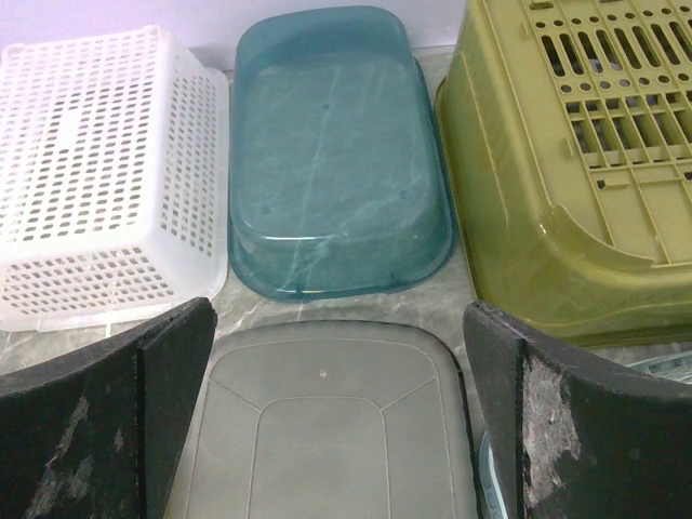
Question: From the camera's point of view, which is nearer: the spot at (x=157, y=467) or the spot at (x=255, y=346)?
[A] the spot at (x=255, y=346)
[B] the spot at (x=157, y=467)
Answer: [B]

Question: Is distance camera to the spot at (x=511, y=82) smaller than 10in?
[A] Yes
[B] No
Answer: [B]

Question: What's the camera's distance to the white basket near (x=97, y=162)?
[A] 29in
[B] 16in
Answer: [B]

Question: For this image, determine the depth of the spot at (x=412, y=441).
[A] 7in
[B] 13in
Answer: [B]

